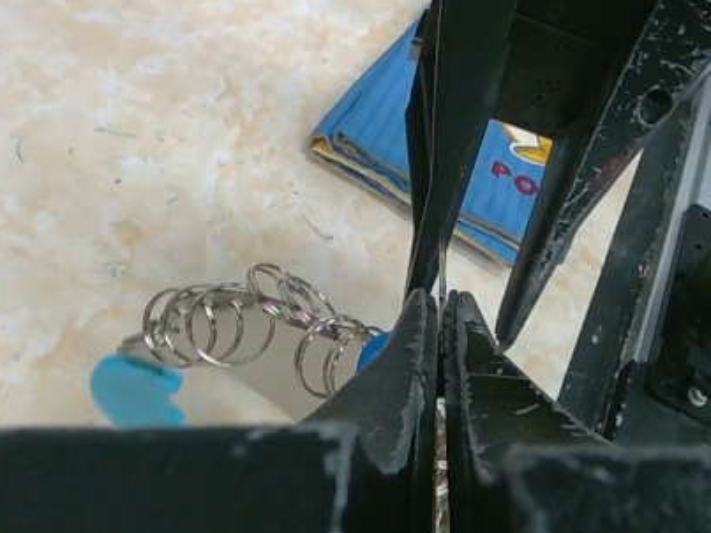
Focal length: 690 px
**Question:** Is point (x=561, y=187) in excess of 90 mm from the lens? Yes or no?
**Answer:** Yes

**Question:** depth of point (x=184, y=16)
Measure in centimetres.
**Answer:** I'd estimate 53.0 cm.

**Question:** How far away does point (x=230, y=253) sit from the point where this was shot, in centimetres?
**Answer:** Approximately 43.2 cm.

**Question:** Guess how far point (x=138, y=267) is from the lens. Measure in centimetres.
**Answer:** It's about 41.2 cm away.

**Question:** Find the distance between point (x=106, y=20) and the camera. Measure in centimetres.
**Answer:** Somewhere near 50.8 cm.

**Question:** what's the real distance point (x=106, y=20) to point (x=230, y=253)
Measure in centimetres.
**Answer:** Just about 21.2 cm.

